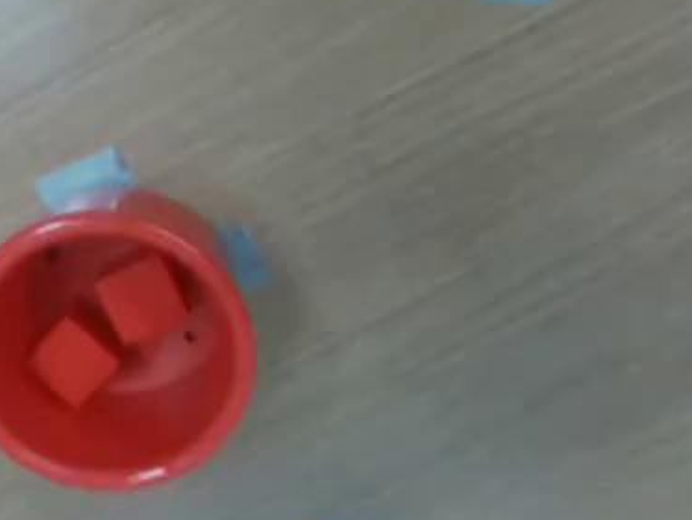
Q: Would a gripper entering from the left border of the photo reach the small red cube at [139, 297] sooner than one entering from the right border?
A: yes
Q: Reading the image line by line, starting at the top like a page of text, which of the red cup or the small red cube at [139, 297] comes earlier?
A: the small red cube
